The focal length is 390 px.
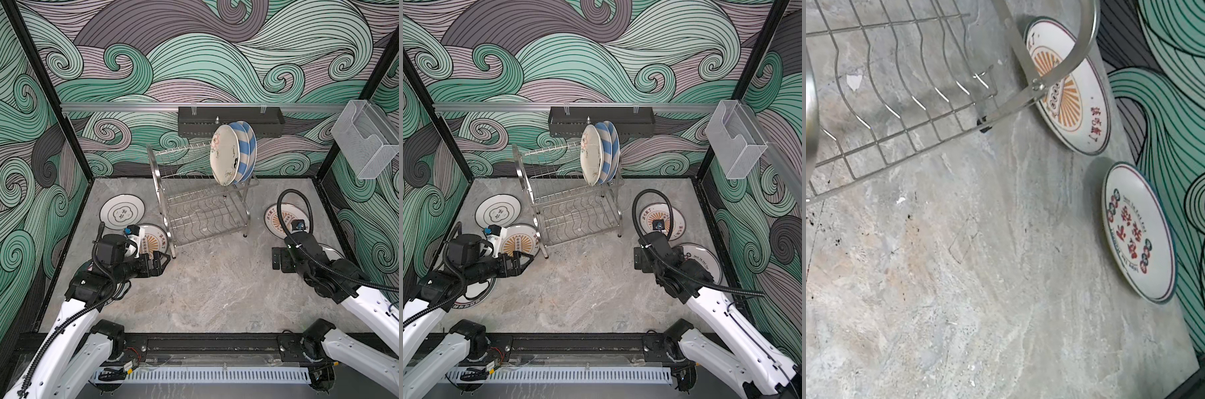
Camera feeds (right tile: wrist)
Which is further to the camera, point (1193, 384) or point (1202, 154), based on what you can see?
point (1202, 154)

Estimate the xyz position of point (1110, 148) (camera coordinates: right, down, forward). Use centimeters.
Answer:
(15.3, -7.3, 73.3)

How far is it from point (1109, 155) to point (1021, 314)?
36.1cm

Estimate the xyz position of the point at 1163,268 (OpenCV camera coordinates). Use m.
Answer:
(0.225, 0.103, 0.710)

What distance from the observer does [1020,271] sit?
0.46 m

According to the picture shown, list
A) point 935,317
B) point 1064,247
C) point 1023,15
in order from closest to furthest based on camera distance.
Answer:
point 935,317 < point 1064,247 < point 1023,15

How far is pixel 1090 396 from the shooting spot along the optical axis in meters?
0.49

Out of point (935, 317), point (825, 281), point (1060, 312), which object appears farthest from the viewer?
point (1060, 312)

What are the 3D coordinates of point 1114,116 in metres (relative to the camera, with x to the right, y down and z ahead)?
(0.168, -0.130, 0.782)

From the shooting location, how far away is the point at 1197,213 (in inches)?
32.21

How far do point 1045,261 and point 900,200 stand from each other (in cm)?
21.3

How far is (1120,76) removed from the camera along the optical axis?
87.7 centimetres

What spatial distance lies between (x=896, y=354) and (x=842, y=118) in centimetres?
19.5

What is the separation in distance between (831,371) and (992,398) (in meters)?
0.17

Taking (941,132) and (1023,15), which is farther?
(1023,15)

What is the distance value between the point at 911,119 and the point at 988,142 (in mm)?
114

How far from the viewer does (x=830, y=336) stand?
0.849 feet

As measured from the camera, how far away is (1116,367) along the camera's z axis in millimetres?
550

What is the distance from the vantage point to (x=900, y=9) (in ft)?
1.40

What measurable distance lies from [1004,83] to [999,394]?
352 mm

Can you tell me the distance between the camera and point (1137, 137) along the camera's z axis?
86.4 centimetres

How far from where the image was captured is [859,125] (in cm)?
33.6

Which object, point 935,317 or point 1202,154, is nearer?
point 935,317
